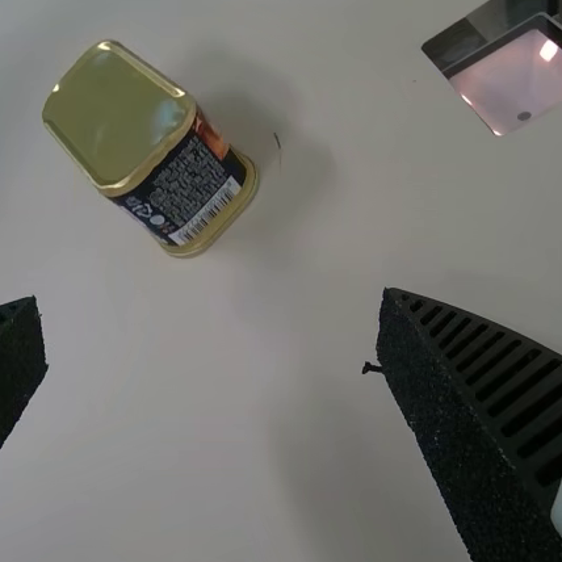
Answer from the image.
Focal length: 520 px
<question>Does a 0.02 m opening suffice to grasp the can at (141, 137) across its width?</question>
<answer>nope</answer>
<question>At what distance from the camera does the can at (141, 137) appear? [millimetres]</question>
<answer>194 mm</answer>
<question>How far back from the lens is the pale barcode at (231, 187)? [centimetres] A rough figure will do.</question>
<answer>22 cm</answer>
